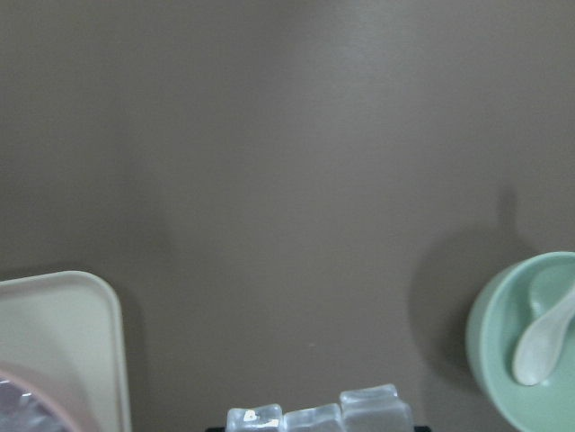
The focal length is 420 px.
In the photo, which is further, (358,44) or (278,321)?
(358,44)

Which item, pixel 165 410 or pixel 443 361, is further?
pixel 443 361

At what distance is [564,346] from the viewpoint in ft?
1.10

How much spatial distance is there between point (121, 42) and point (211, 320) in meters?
0.23

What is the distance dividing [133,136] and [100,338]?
0.15 m

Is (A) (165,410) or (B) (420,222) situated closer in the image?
(A) (165,410)

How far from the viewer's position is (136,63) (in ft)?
1.10

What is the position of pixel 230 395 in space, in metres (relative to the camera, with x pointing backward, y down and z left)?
(-0.315, 0.133, 0.043)

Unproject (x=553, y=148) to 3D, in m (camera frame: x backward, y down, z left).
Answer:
(-0.376, -0.063, -0.240)

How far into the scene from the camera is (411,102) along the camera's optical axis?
36.2 cm

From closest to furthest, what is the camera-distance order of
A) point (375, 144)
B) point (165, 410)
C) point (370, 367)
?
point (165, 410) < point (370, 367) < point (375, 144)

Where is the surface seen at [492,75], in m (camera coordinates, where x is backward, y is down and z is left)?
(-0.376, -0.129, -0.185)

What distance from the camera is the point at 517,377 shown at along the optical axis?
0.32 m

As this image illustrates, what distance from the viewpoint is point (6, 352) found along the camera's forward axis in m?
0.30

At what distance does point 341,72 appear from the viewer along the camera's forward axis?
357mm

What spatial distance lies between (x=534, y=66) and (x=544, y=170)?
0.321 feet

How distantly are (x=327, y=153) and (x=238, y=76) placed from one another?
0.10 metres

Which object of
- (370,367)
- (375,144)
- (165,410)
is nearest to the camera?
(165,410)

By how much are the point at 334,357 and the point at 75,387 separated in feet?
0.63

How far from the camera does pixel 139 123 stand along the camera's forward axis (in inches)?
13.01

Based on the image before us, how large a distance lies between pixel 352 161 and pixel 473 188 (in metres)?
0.11

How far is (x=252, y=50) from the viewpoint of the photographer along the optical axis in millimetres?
349

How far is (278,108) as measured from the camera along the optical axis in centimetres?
34.6
